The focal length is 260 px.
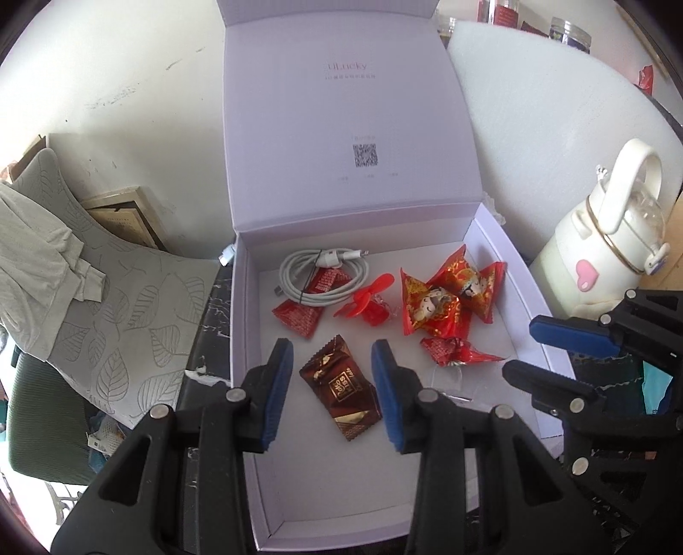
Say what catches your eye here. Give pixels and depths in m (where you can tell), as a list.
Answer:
- brown chocolate (340,387): 0.170 m
- cable (318,273)
- lilac box (246,325): 0.177 m

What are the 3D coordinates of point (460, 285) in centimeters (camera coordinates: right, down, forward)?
(10.4, 1.0, 19.6)

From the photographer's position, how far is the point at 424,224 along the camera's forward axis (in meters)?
0.227

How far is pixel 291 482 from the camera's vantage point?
140 mm

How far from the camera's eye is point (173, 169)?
19.40 inches

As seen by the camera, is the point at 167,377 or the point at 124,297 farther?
the point at 124,297

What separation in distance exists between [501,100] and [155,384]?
730 millimetres

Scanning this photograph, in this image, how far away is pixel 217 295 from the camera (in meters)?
0.234

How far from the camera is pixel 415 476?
139mm

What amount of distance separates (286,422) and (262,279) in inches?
5.01

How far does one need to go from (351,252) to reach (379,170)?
2.85 inches

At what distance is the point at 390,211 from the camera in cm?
20.8

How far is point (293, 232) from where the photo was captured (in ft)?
0.688

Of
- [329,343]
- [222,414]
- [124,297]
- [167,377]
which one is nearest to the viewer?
[222,414]

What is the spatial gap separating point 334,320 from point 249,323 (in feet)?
0.224

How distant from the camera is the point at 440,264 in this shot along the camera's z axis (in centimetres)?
24.1

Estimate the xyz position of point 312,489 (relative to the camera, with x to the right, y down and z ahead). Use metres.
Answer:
(-0.014, 0.151, 0.138)

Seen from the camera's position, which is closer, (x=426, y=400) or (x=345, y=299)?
(x=426, y=400)
